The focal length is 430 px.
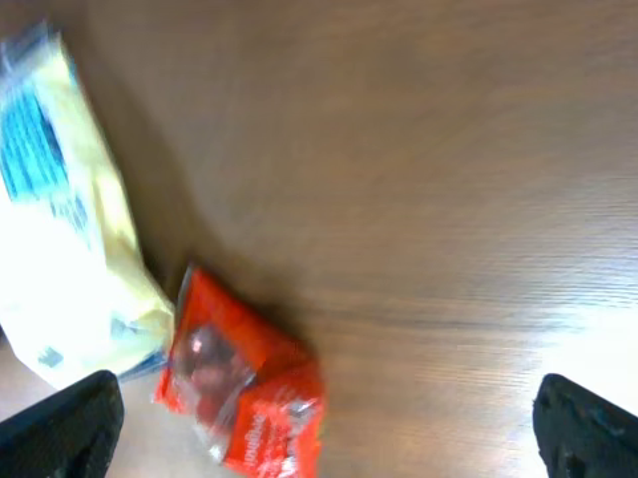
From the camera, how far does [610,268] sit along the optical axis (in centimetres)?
21.8

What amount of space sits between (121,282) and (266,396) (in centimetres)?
12.0

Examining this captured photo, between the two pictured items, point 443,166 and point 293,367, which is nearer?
point 443,166

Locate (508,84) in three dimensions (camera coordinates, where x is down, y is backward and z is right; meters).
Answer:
(-0.076, -0.208, 0.093)

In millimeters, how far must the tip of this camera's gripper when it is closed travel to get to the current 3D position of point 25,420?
55

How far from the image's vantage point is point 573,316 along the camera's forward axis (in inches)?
9.10

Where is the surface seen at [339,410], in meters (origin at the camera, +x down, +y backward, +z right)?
(0.120, -0.301, 0.015)

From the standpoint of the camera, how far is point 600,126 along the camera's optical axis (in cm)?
20.1

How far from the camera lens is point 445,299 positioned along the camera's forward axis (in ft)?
0.825

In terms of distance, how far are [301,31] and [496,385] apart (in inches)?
9.20

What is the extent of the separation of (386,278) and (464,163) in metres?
0.080

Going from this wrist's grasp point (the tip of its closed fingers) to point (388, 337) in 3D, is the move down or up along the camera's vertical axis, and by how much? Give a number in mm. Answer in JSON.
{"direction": "down", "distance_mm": 28}

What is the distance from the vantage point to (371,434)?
0.298m

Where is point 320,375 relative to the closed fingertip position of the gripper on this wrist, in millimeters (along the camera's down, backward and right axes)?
(58, -199, 0)

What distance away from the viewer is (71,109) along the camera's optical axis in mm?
272

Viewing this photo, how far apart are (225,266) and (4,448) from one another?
232 mm

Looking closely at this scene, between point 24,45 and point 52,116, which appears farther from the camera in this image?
point 24,45

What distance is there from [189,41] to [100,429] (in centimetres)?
23.0

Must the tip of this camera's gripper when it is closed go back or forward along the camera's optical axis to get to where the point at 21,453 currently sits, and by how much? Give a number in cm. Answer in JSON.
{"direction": "back", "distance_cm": 2.9}

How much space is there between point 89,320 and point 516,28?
0.303m

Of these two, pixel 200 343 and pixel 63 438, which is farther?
pixel 200 343

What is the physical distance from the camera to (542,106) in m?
0.206

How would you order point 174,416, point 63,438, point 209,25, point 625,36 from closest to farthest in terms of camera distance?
point 63,438 < point 625,36 < point 209,25 < point 174,416

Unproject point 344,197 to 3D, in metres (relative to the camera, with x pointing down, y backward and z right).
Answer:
(-0.024, -0.252, 0.015)

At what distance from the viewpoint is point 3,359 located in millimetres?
409

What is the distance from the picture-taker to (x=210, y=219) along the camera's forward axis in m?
0.287

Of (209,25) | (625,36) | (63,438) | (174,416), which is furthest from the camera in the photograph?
(174,416)
